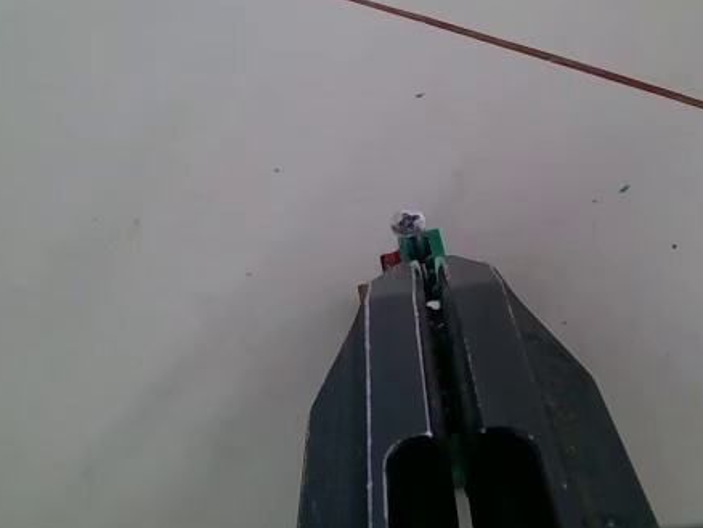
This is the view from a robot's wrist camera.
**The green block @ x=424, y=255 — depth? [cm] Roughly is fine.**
10

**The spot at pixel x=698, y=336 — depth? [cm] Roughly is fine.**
11

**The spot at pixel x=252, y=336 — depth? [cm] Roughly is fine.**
12

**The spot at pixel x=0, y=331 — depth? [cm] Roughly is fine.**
13

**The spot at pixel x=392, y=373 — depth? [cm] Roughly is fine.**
7

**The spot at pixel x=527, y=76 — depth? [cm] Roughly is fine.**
16

